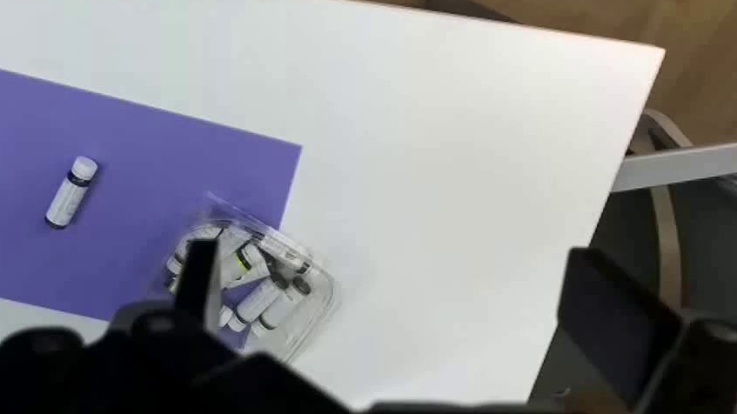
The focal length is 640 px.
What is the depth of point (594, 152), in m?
0.646
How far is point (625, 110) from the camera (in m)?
0.627
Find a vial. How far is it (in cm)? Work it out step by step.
Position in the image: (84, 167)
Edge pixels: (53, 227), (88, 157)
Span in the image = sqrt((88 - 53)**2 + (227 - 157)**2) = 78 px
True span ~ 8.2 cm
Distance = focal length * true span / span in the image = 640 * 8.2 / 78 = 67.3 cm
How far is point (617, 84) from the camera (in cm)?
61.7
